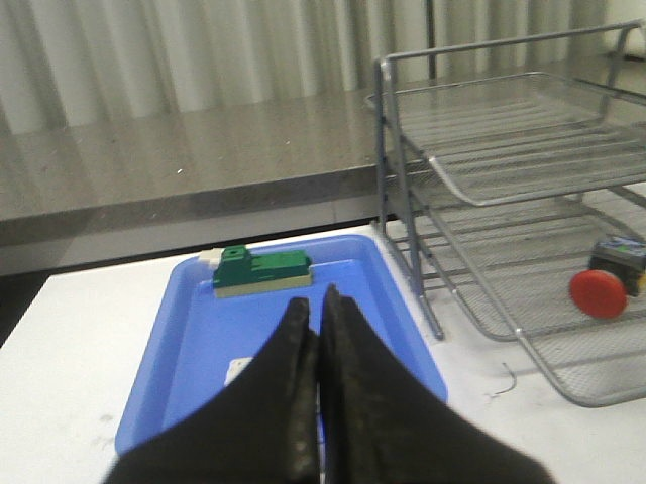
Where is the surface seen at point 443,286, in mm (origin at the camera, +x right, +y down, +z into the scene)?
(139, 78, 576)

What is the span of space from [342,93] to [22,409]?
98.4 cm

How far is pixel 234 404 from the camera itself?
0.238 ft

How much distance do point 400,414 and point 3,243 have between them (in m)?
0.76

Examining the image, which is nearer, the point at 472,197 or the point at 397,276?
the point at 472,197

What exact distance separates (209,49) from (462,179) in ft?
3.03

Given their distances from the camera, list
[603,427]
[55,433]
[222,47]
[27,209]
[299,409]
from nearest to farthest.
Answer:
[299,409]
[603,427]
[55,433]
[27,209]
[222,47]

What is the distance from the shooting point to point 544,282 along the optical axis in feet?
1.80

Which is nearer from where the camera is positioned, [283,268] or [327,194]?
[283,268]

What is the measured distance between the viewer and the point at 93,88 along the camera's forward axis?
1201mm

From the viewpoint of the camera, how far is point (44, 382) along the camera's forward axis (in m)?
0.50

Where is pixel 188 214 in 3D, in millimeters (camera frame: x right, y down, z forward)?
(-193, -8, 706)

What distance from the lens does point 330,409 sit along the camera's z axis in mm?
97

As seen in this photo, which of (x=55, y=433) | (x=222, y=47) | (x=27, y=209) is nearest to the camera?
(x=55, y=433)

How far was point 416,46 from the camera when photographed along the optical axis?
1236 millimetres

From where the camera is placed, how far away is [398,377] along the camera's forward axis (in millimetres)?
83

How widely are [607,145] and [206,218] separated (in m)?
0.51

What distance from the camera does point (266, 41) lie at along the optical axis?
3.968ft

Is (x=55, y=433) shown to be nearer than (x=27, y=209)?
Yes

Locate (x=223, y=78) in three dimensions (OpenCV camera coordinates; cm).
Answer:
(-24.8, -35.1, 123.0)

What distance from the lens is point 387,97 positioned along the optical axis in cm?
50.8

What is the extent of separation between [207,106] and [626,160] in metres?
1.00

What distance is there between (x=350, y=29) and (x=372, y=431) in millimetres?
1247
